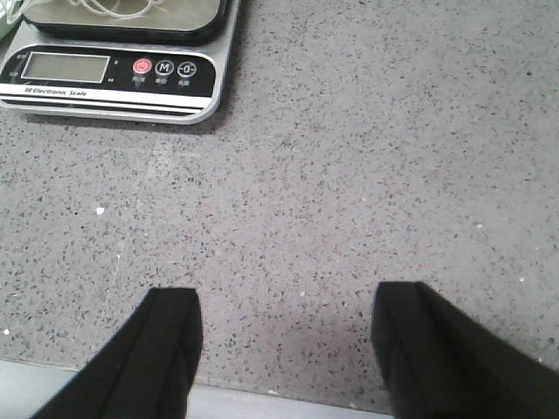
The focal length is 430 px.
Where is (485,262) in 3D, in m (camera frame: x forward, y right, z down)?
(0.240, 0.115, 0.035)

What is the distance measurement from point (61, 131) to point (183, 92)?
0.291 ft

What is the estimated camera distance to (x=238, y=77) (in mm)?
301

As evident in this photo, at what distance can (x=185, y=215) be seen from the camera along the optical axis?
0.26 metres

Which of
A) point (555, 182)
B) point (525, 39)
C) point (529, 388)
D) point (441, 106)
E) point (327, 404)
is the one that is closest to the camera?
point (529, 388)

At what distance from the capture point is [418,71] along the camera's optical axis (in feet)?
0.98

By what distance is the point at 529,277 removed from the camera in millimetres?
235

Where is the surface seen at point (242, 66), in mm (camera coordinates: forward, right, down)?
(305, -24, -94)

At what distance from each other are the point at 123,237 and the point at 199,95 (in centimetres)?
9.8

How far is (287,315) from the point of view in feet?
0.76

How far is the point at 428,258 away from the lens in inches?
9.50

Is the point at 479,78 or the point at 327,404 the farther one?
the point at 479,78

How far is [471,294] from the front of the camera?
0.762 feet

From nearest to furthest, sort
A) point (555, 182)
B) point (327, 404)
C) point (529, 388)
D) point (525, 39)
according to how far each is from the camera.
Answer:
point (529, 388), point (327, 404), point (555, 182), point (525, 39)

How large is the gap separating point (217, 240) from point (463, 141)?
166 mm

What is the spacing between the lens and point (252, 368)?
220mm

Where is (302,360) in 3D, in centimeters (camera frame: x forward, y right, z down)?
(22.1, 1.3, 8.2)

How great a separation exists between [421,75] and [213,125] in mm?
146

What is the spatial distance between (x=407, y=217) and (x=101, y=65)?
0.707 feet

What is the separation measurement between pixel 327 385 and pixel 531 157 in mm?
184

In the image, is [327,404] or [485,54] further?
[485,54]

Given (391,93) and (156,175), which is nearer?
(156,175)

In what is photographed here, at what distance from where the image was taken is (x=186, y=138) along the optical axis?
0.922 ft
